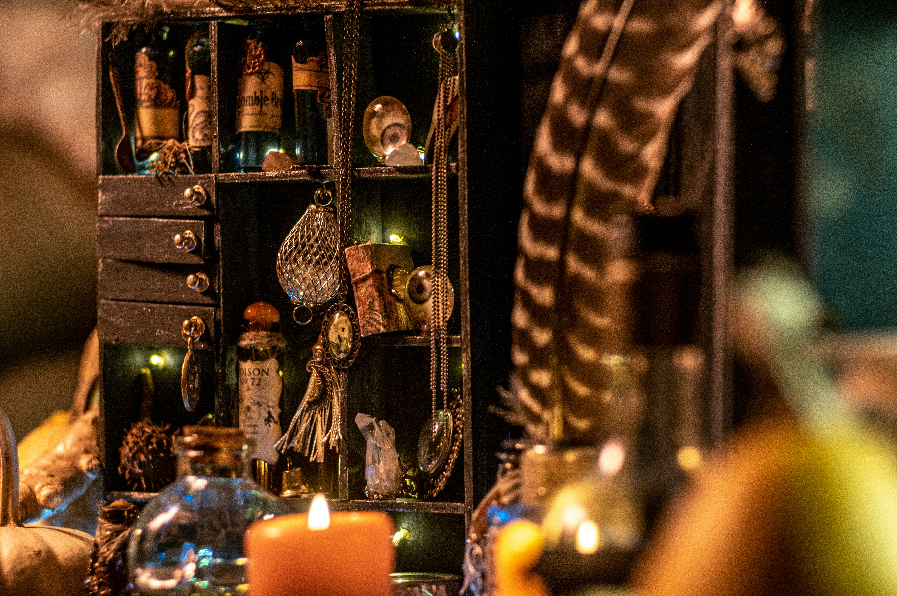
In the real scene, the bottle with cork stopper seen at (260, 386) and pixel (627, 437) are separated by 42 cm, point to point.
The teal glass bottle seen at (155, 97) appears at a camera distance of 85 cm.
The range from the camera to the bottle with cork stopper seen at (260, 386) is 84 cm.
Of the metal wire birdcage ornament and pixel (627, 437), the lower depth value goes to pixel (627, 437).
The depth of the tasseled pendant seen at (317, 409) is 83 cm.
Judging by eye, the brass chain seen at (440, 241) is 81 cm from the camera.
Measured from the camera, pixel (237, 338) is 84 cm away.
The scene depth at pixel (29, 259) is 100 cm.
